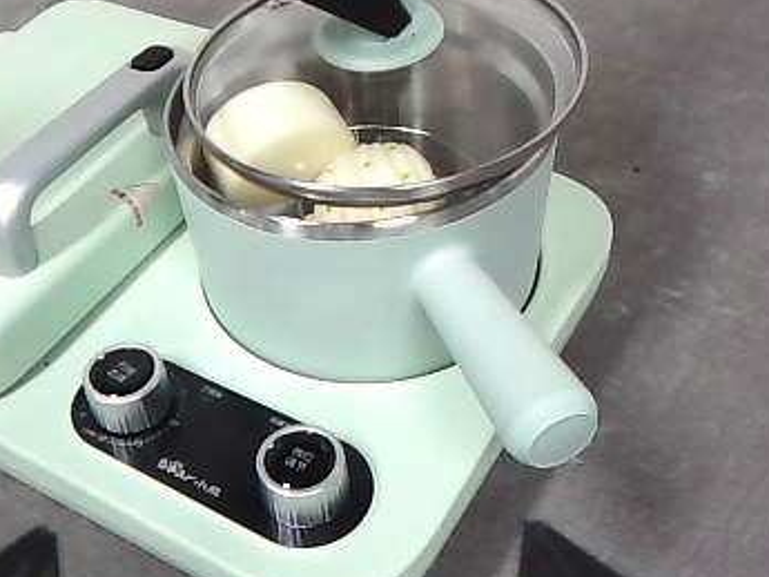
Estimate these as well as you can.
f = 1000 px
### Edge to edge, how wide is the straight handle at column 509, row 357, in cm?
2.8 cm.

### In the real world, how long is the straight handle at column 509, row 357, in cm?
8.8 cm.

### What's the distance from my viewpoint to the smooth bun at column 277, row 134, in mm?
415 mm.

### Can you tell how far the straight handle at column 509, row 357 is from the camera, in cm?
32.5 cm.

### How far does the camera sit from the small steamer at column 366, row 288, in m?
0.368 m.

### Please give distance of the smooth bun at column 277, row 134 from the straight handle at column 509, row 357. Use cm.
14.7 cm.

